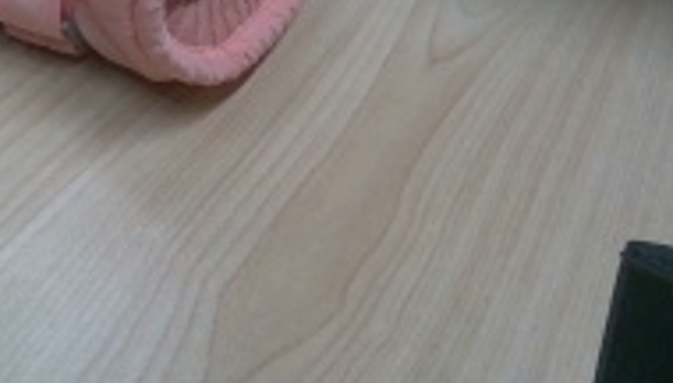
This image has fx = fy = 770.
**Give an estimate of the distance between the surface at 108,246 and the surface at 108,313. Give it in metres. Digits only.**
0.018

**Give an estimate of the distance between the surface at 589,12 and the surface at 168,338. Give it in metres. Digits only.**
0.185

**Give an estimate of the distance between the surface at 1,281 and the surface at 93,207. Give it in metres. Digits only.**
0.028

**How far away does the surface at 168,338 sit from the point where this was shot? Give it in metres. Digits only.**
0.142

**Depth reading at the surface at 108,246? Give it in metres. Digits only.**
0.156

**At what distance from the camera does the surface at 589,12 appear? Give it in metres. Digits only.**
0.265

